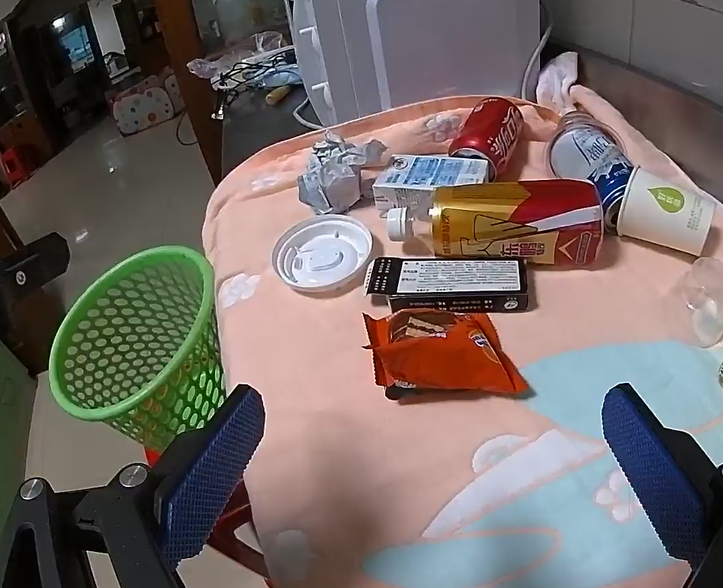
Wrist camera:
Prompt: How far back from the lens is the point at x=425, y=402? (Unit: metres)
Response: 0.274 m

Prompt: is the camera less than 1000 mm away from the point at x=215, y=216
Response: yep

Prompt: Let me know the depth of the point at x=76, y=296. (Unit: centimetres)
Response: 180.6 cm

